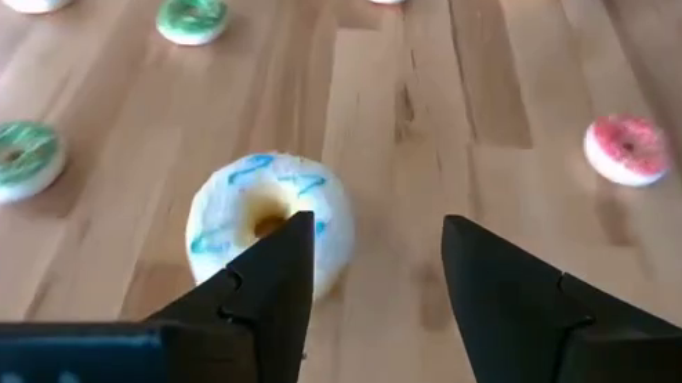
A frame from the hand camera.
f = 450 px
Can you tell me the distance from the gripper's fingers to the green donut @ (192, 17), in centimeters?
Close to 27.9 cm.

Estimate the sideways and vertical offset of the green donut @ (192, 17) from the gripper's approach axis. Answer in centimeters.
Go 12.5 cm to the left and 4.2 cm up.

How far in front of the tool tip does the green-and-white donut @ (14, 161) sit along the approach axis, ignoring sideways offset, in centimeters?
Roughly 13.1 cm ahead of the tips.

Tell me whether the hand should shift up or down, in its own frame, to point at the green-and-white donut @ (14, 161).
Move the gripper down.

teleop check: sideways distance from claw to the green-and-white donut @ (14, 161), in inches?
Something like 7.6 in to the left.

